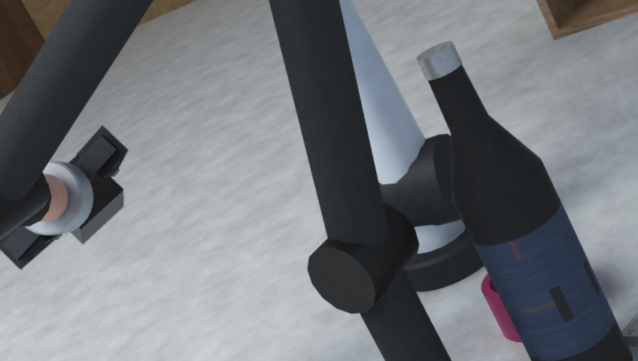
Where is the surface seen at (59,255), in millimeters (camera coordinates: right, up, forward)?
(-468, -135, 2158)

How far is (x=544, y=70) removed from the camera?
5.833 feet

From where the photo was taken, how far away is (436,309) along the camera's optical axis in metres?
1.23

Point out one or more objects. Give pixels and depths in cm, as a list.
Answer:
- bottle [521,228]: 90.5 cm

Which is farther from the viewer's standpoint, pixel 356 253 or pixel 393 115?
pixel 393 115

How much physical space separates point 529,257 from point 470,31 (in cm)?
133.3

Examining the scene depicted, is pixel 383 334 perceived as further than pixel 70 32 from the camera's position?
Yes

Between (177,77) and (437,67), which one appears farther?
(177,77)

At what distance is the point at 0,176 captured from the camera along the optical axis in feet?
2.81

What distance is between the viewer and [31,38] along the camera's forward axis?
5138 mm

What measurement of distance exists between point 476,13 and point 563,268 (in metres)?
1.45

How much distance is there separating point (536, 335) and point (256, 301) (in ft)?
1.96

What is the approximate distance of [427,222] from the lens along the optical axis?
125.7 cm

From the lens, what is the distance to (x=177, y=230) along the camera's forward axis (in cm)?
194.1

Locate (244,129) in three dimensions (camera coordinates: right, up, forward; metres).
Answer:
(-0.146, 0.100, 2.354)

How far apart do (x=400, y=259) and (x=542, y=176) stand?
0.13 meters

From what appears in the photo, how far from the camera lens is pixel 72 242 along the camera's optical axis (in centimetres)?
219.8

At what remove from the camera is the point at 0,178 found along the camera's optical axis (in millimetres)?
858
